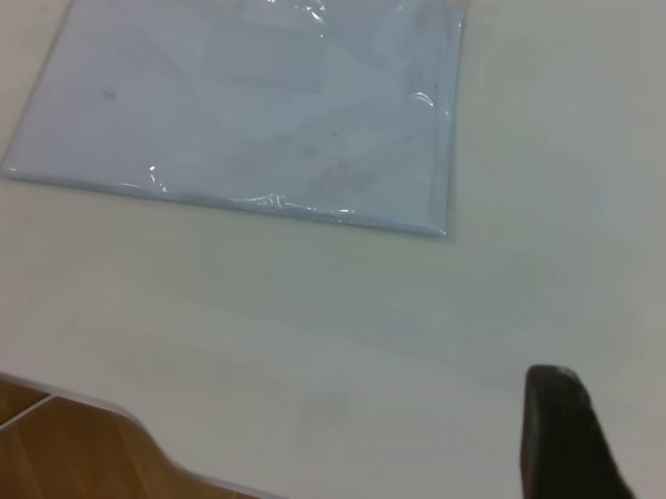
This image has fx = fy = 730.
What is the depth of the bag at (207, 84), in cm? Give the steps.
Real size: about 31.4 cm
Edge pixels: (44, 67), (453, 111)
Size in pixels = sqrt((453 - 44)^2 + (111 - 67)^2) = 411 px
Depth = focal length * real size / size in pixels = 730 * 31.4 / 411 = 55.8 cm
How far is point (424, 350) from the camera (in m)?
0.482
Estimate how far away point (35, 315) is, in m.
0.467
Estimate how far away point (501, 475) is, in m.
0.448
